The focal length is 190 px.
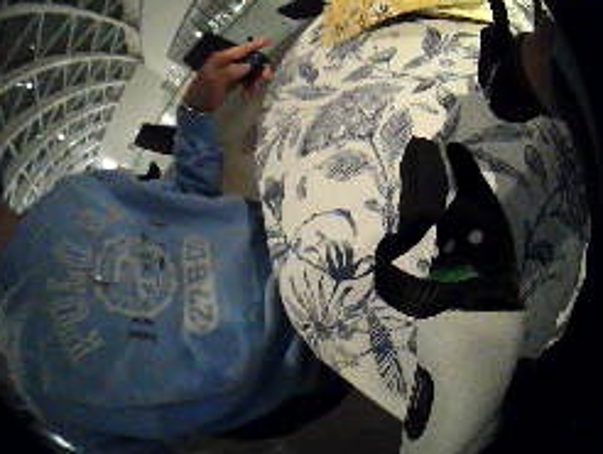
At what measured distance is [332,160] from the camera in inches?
7.24

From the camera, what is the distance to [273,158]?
243 mm

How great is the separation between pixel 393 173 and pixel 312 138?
0.354 feet

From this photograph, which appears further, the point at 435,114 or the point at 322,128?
the point at 322,128

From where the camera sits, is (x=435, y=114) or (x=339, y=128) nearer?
(x=435, y=114)

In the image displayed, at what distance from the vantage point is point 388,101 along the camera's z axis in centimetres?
15.8

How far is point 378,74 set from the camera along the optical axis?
0.561 feet

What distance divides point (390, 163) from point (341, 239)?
76 mm

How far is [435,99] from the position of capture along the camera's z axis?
127 millimetres

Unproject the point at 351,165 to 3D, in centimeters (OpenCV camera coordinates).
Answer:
(4.8, -5.6, 16.9)

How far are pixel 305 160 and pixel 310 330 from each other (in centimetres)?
17.3

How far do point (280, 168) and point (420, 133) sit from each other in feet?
0.52

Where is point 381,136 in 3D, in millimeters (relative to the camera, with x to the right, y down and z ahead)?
(76, -80, 157)

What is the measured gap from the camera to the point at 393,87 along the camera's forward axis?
6.18 inches

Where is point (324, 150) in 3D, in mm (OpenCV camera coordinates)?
(26, -80, 193)

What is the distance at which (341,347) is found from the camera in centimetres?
14.0

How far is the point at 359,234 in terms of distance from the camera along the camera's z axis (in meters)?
0.15

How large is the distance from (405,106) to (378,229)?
11.9cm

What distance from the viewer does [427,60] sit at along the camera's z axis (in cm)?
13.4

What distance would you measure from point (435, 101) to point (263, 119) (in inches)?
10.62
